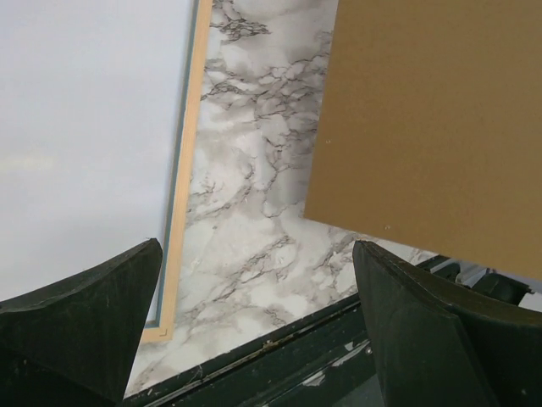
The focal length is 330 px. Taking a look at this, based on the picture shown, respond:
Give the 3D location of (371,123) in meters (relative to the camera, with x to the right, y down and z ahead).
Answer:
(0.095, -0.082, 0.322)

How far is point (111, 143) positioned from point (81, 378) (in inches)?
10.90

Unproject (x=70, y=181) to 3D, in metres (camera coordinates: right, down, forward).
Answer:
(-0.185, -0.024, 0.301)

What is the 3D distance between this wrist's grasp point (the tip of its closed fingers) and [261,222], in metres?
0.265

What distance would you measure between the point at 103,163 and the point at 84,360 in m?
0.268

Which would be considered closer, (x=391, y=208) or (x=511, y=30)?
(x=511, y=30)

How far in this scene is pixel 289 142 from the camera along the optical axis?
43.5 cm

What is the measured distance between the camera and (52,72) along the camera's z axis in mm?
291

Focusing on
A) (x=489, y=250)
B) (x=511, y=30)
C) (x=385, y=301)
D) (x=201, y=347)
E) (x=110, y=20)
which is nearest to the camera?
(x=385, y=301)

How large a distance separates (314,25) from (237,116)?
7.29 inches

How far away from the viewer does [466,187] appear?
0.294 meters

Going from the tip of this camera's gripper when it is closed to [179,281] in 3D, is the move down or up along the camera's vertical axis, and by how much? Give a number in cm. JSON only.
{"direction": "down", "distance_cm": 6.2}

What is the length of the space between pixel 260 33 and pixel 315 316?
382mm

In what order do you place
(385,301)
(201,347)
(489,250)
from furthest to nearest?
1. (201,347)
2. (489,250)
3. (385,301)

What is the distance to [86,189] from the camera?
1.012 feet

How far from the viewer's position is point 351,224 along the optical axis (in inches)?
13.77

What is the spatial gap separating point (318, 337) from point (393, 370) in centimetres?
39.5

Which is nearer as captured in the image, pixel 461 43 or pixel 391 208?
pixel 461 43

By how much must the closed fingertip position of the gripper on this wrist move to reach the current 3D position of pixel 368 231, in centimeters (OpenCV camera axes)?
(10.5, 0.5, 19.3)

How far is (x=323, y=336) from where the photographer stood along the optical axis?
18.88 inches

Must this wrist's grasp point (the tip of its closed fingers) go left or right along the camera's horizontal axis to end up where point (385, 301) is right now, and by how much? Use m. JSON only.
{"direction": "right", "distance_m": 0.043}

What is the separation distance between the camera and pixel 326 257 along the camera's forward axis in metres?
0.476

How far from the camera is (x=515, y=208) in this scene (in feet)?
0.910

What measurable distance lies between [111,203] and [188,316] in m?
0.147

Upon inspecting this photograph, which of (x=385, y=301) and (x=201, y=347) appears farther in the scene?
(x=201, y=347)

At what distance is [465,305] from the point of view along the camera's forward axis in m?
0.075

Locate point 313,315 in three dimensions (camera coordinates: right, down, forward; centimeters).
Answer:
(5.7, 15.3, 46.8)
